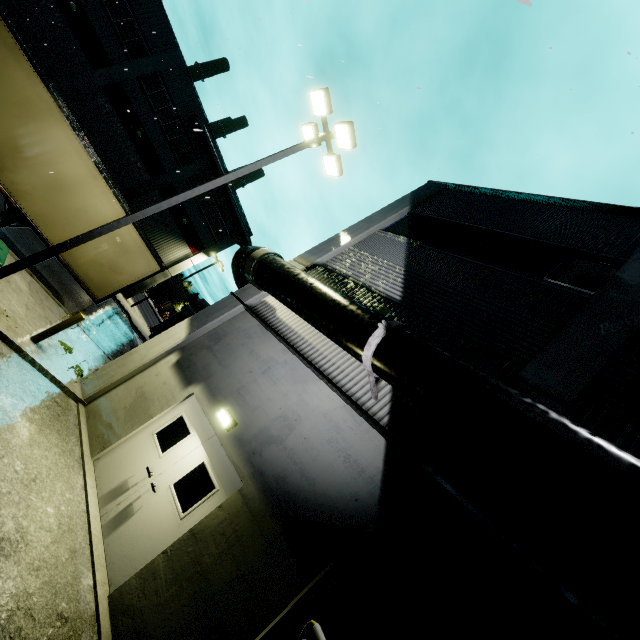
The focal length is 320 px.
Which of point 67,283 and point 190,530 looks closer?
point 190,530

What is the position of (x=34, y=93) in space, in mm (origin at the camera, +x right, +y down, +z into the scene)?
(-8051, -6387, 9023)

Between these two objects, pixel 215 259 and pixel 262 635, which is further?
pixel 215 259

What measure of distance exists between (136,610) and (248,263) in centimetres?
747

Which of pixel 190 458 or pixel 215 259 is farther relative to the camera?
pixel 215 259

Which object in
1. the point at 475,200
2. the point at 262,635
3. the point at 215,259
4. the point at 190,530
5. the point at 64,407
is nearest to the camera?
the point at 262,635

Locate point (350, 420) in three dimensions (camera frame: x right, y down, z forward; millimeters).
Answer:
(608, 2005, 6383)

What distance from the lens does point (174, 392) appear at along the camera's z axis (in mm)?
8109

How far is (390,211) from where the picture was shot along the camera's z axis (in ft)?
41.9

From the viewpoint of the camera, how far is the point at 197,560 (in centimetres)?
511

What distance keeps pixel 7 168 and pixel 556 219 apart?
54.5 ft

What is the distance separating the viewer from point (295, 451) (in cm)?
615

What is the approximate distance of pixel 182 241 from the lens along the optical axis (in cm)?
3312

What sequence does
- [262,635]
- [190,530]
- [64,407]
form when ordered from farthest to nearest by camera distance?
[64,407]
[190,530]
[262,635]

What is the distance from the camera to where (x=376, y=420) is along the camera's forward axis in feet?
19.6

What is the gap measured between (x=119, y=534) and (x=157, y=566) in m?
1.18

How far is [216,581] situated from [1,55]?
1335cm

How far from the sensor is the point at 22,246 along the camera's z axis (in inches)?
504

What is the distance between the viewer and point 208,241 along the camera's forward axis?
3469 centimetres

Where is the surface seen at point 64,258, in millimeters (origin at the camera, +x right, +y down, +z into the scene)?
(-8752, -2107, 10961)

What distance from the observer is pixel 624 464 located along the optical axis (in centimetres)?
344

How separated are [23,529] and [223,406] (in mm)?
3620

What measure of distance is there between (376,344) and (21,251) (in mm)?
14439
